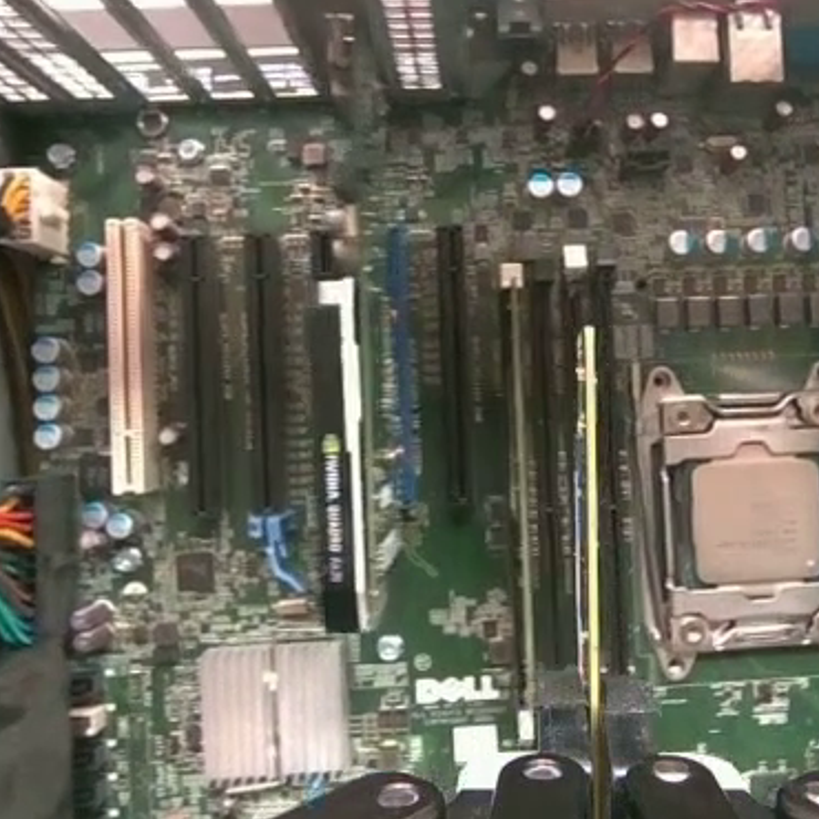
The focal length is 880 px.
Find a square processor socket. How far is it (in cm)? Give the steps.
Position in the image: (755, 501)
Opposite edges: (759, 448), (759, 583)
Apparent span = 583 - 448 = 135 px
Physical span ≈ 4.4 cm
Distance = focal length * physical span / apparent span = 880 * 4.4 / 135 = 28.7 cm
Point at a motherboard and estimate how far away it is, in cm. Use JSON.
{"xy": [446, 408], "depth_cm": 28.3}
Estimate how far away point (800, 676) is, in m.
0.291
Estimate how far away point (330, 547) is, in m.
0.216
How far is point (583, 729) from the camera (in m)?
0.139
